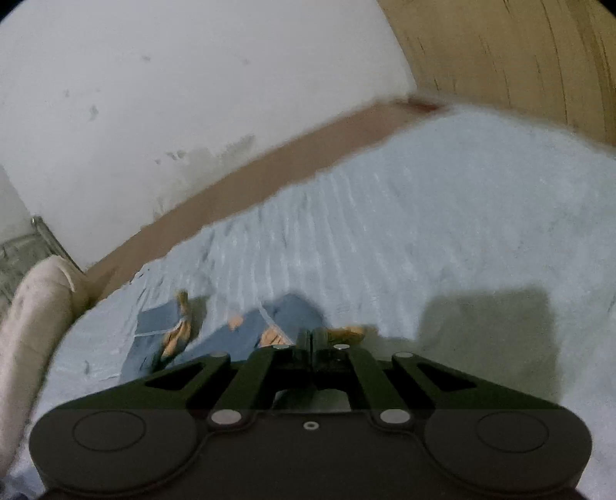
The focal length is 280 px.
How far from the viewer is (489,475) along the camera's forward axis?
0.033 m

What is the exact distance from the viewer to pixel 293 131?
1.191 m

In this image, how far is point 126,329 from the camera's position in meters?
0.401

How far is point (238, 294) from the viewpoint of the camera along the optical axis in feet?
0.986

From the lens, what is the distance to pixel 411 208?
26.5 cm

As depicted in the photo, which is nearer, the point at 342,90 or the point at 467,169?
the point at 467,169

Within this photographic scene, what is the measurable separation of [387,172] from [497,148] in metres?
0.141

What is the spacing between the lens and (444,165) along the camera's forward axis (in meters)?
0.285

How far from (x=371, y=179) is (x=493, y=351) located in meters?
0.260

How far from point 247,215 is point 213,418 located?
1.319 ft

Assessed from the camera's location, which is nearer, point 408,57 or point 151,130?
point 408,57

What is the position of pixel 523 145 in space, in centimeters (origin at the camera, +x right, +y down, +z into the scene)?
(23.7, -13.2, 23.5)

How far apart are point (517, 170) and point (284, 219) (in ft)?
0.933

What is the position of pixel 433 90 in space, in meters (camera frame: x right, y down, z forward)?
(0.461, -0.652, 0.869)

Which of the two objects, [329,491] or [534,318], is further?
[534,318]

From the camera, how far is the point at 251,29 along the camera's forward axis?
89.3cm

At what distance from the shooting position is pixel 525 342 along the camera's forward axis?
12.5 cm

